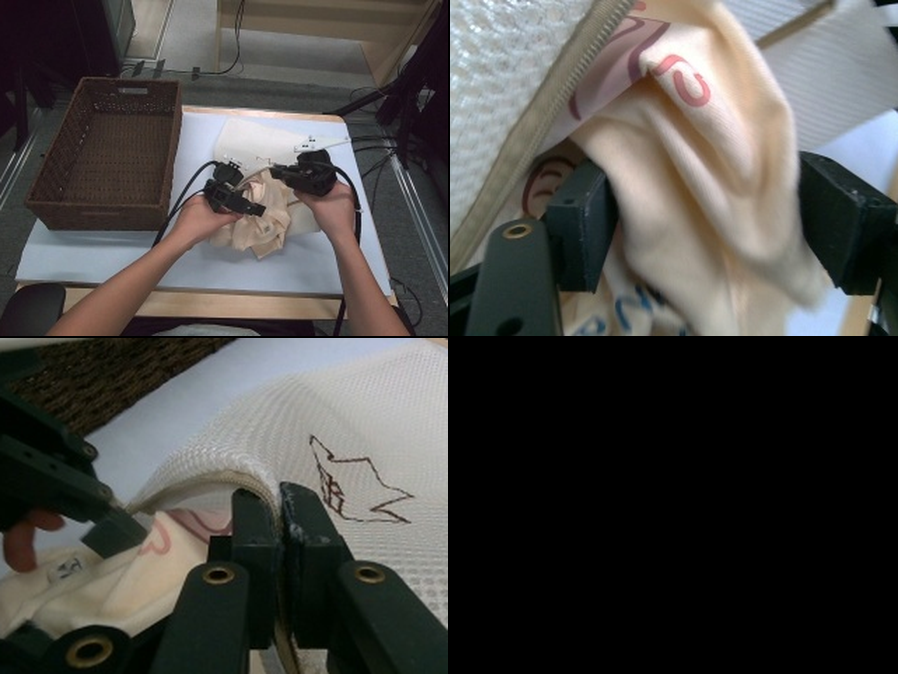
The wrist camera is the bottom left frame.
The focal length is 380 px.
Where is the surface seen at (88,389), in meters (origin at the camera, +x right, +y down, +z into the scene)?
(-0.104, -0.090, 0.300)

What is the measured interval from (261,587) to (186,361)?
311 mm

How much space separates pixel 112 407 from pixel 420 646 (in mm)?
315

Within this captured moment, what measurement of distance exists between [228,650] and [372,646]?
2.2 cm

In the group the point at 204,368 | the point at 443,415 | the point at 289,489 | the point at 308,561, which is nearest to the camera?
the point at 308,561

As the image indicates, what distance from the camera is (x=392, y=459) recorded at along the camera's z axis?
0.260 m

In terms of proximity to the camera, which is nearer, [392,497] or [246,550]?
[246,550]

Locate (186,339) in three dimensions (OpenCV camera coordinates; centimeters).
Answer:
(-3.2, -14.6, 33.4)

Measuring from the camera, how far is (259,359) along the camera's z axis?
35.5cm

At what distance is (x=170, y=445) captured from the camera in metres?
0.309

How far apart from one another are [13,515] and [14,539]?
0.049ft

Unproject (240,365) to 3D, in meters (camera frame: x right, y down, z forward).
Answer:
(0.016, -0.132, 0.354)

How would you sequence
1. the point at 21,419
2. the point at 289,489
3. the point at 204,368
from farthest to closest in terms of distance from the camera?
the point at 204,368
the point at 21,419
the point at 289,489

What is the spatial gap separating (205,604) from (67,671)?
0.074 ft

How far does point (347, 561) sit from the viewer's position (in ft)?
0.249

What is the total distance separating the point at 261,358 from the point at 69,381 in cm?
17.1

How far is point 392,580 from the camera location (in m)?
0.069

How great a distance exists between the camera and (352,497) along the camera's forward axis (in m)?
0.240

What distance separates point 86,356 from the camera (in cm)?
28.4

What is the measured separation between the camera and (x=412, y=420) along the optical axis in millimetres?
273

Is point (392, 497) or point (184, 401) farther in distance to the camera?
point (184, 401)

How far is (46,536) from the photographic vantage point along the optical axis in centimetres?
27.7

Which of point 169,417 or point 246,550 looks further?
point 169,417
